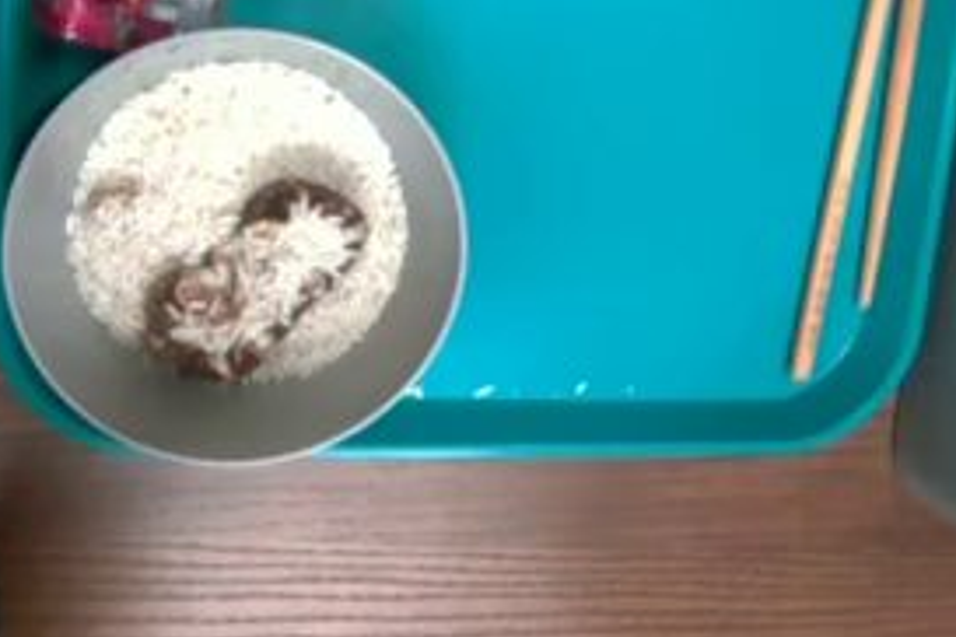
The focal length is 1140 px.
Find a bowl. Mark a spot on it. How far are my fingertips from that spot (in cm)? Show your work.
Where the fingertips would meet: at (527, 581), depth ≈ 9.5 cm
Bowl: at (197, 421), depth ≈ 31.9 cm
Forward = object depth - fingertip depth = 31.9 - 9.5 = 22.4 cm
Right of the fingertips ≈ -9.5 cm
Down from the fingertips ≈ 3.5 cm
Total distance = √(forward² + right² + down²) = √(22.4² + (-9.5)² + 3.5²) = 24.6 cm
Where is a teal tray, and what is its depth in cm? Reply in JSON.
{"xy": [618, 68], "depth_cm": 36.9}
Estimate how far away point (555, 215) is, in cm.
37.2
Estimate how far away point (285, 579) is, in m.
0.371
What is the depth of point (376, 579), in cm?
37.9
